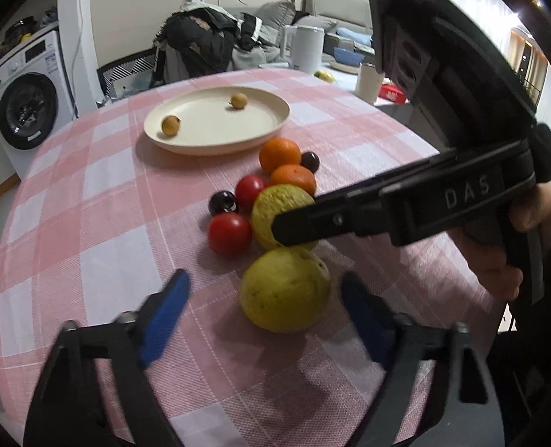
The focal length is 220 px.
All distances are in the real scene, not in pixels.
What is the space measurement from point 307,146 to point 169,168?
164 mm

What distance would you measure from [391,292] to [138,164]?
289mm

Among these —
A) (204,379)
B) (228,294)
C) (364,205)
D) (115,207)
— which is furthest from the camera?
(115,207)

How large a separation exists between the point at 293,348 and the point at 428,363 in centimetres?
10.9

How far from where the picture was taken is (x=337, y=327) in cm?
13.5

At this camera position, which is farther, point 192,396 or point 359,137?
point 359,137

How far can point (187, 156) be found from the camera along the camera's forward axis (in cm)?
23.6

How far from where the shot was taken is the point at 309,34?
657 mm

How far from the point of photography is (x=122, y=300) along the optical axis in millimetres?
129

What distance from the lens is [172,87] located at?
1.308 ft

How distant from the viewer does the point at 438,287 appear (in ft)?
0.507

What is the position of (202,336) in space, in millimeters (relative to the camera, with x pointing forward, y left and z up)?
(125, 46, -73)

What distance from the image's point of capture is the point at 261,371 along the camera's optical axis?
0.115 metres

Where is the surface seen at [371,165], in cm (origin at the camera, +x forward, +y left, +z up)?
(25.0, -11.8, 6.9)

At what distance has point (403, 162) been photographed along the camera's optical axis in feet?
0.873

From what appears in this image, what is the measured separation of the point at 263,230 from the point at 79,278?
163 mm

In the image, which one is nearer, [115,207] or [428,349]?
[428,349]

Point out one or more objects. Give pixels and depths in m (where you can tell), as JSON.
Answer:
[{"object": "white container", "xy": [307, 47], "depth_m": 0.704}, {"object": "cup", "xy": [369, 82], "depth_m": 0.576}, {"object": "washing machine", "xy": [26, 107]}, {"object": "pink-and-white checked tablecloth", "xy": [88, 209], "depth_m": 0.175}]
